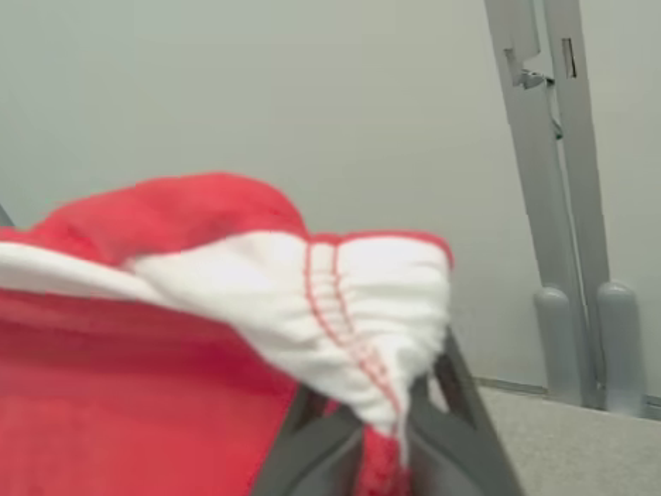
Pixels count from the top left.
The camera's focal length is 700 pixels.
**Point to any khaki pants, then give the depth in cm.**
I don't see the khaki pants anywhere in the frame.

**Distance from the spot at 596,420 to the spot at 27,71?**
88.8 centimeters.

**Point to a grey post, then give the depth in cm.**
537,120, 63.5 centimeters

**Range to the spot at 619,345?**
73.9 centimeters.

